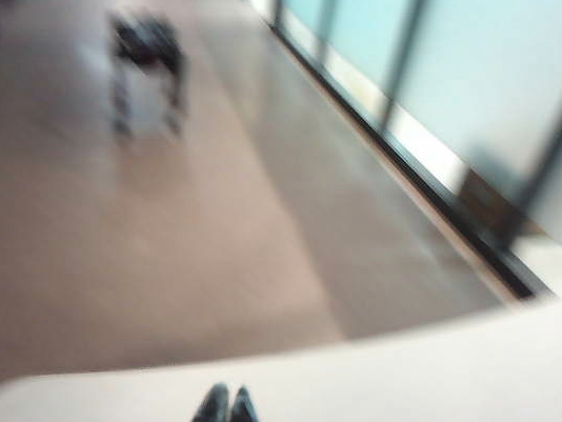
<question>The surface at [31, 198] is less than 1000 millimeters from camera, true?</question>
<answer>No</answer>
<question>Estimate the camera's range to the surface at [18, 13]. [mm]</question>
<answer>~3832 millimeters</answer>
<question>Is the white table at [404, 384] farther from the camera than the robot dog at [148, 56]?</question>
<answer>No</answer>
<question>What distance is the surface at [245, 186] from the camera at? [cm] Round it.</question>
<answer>~212 centimeters</answer>
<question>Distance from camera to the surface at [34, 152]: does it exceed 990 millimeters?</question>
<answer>Yes</answer>
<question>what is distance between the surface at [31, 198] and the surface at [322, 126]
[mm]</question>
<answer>~1589 millimeters</answer>
